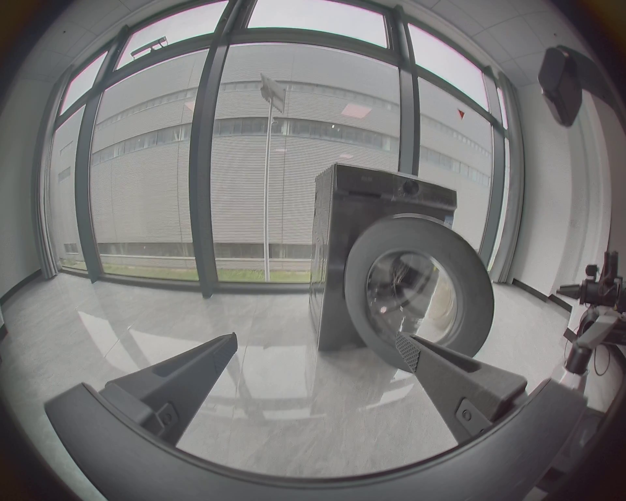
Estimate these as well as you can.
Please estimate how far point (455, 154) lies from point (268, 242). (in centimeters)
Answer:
185.0 centimeters
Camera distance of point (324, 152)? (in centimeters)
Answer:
108.9 centimeters
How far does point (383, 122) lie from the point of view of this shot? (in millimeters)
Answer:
1065 millimeters
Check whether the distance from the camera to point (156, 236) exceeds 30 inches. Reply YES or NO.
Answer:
YES
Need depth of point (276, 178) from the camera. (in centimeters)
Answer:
110.1 centimeters
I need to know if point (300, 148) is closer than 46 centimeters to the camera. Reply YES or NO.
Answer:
NO
